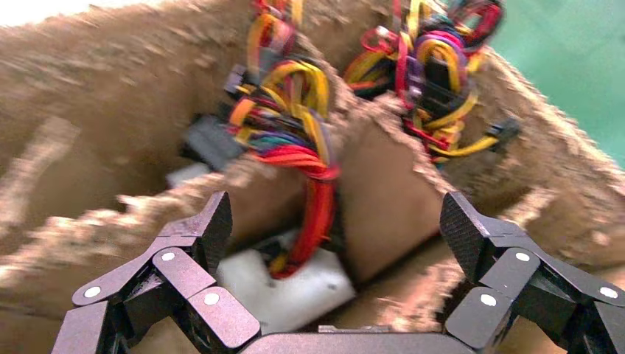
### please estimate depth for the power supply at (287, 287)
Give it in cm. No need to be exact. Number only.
24

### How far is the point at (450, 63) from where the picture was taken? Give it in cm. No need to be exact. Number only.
16

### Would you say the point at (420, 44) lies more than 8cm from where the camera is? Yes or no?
yes

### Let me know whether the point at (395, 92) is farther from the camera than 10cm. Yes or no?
yes

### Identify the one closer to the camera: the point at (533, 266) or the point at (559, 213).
point at (533, 266)

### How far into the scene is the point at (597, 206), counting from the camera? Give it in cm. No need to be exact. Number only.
18

